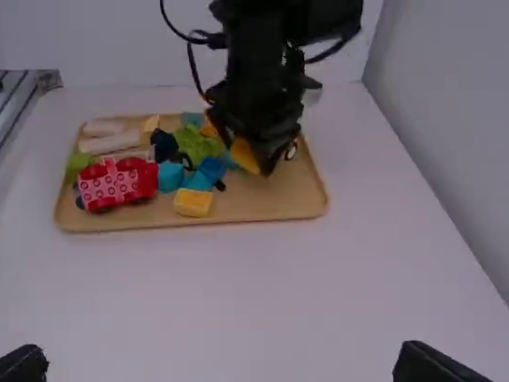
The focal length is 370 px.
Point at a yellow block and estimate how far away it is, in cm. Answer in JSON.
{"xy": [191, 203], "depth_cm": 48.9}
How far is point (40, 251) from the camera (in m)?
0.46
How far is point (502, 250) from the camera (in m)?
0.45
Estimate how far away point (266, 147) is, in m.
0.44
